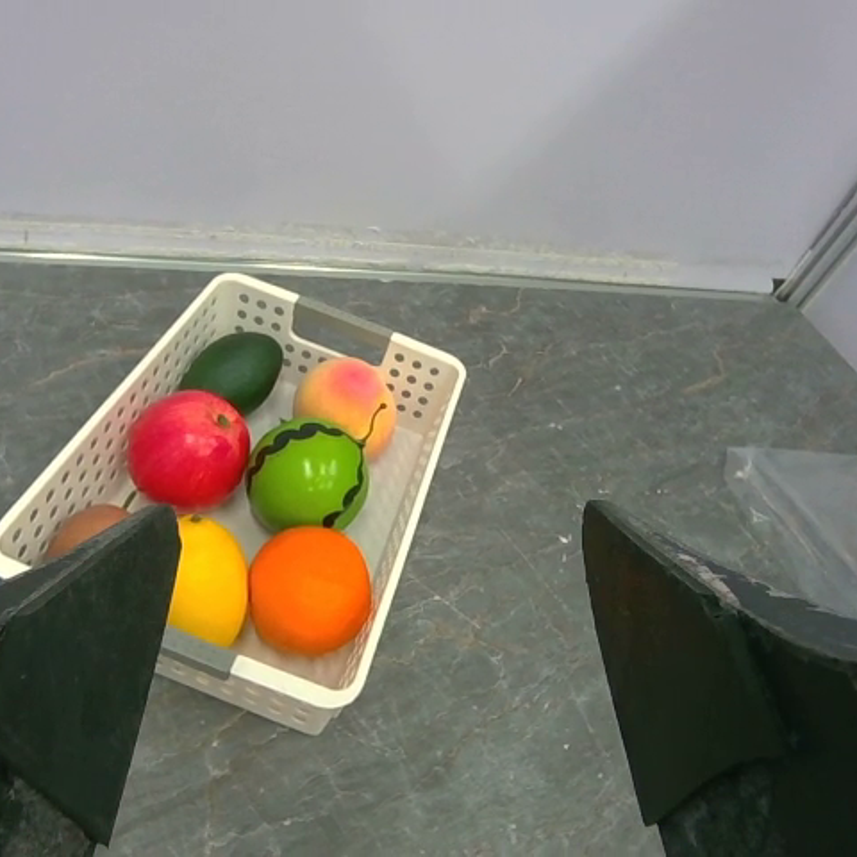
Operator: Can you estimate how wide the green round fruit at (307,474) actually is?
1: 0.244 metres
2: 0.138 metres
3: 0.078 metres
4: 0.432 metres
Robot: 3
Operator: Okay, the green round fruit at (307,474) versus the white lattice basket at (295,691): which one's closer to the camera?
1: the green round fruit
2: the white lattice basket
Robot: 2
